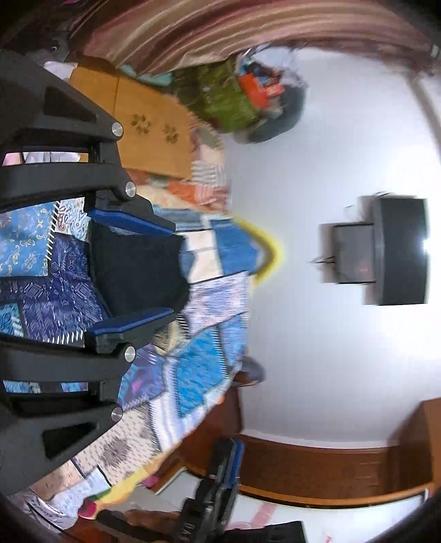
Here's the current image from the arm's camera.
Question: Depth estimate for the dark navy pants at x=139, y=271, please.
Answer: That's 41.6 cm.

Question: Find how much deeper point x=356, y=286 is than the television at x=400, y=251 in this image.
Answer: It's 26.5 cm deeper.

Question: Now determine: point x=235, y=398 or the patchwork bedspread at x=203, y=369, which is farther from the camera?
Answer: Point x=235, y=398 lies farther out.

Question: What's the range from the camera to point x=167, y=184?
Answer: Looks like 71.7 cm.

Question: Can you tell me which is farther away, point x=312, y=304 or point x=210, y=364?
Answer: Point x=312, y=304 is the more distant one.

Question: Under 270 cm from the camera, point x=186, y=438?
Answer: yes

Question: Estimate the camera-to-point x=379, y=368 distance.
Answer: About 120.9 cm from the camera.

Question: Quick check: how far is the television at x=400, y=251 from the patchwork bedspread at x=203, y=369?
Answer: They're about 135.2 cm apart.

